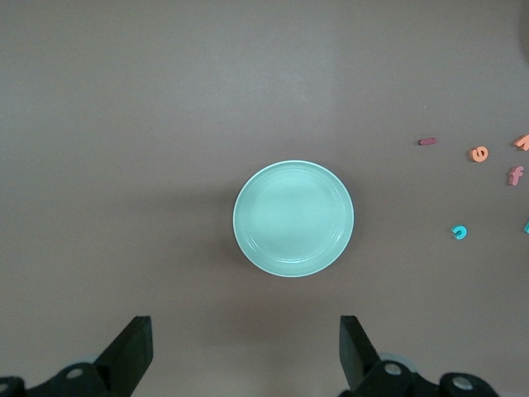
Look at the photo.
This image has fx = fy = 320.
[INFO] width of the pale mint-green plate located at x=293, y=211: 19.5 centimeters
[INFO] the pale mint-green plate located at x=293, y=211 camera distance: 53.8 centimeters
